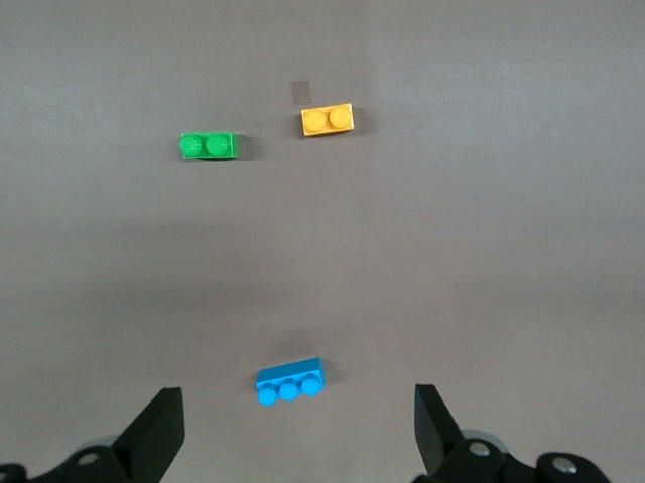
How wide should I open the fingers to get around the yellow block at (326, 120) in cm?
Something like 3.1 centimeters.
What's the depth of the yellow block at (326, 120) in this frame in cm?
Maybe 48.6 centimeters.
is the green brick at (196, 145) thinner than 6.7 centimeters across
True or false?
True.
